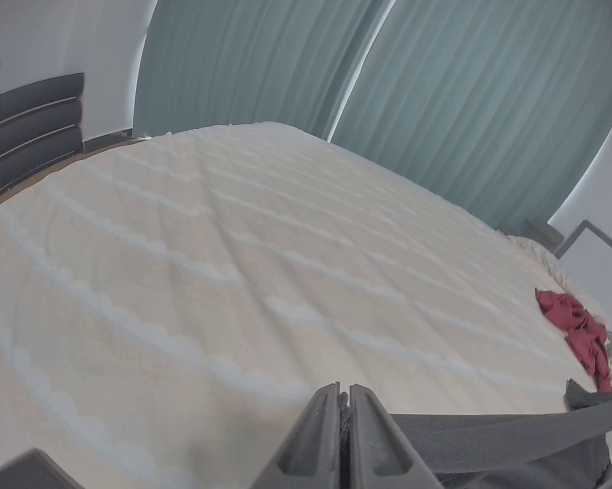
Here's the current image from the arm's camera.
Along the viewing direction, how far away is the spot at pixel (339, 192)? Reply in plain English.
Relative to the camera, the spot at pixel (339, 192) sits at a depth of 19.1 inches.
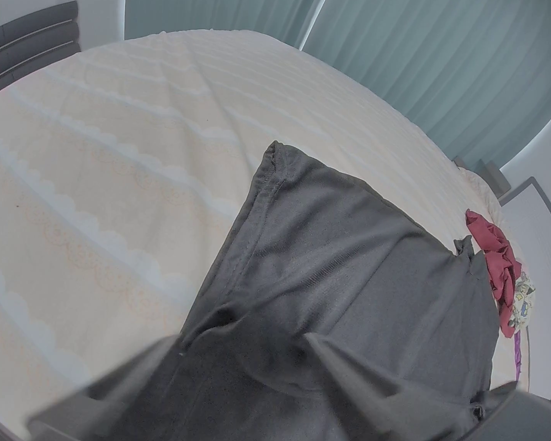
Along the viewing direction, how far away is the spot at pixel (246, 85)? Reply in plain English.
Relative to the camera, the spot at pixel (246, 85) sits at a depth of 12.8 inches.
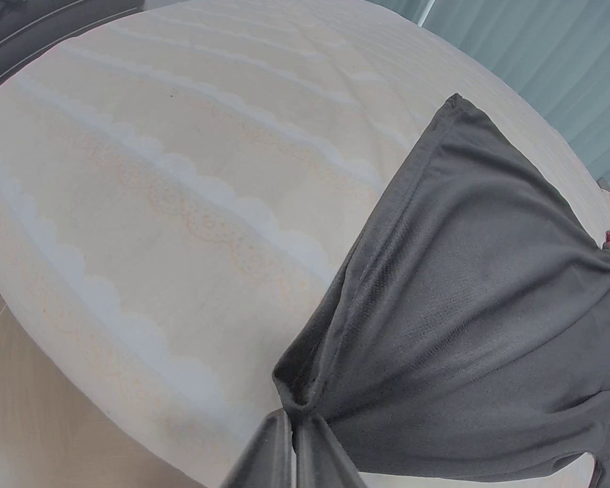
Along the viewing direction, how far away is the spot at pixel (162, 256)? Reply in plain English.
Relative to the camera, the spot at pixel (162, 256) sits at a depth of 4.0 inches.
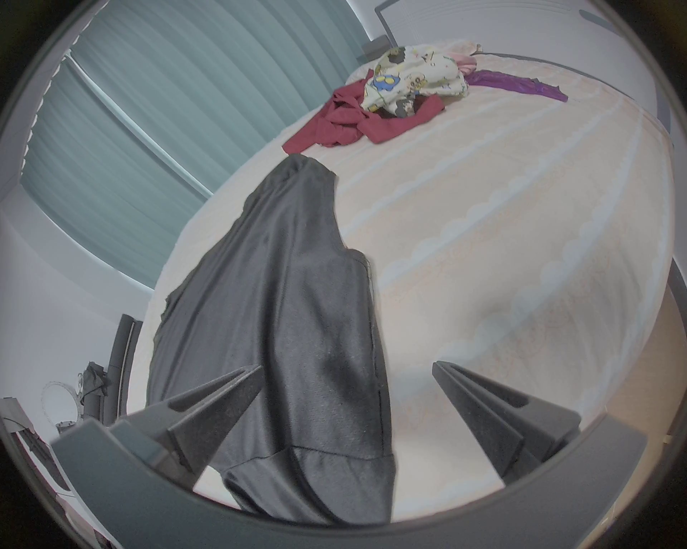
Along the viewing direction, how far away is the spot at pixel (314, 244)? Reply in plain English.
Relative to the camera, the spot at pixel (314, 244) sits at a depth of 7.9 inches.
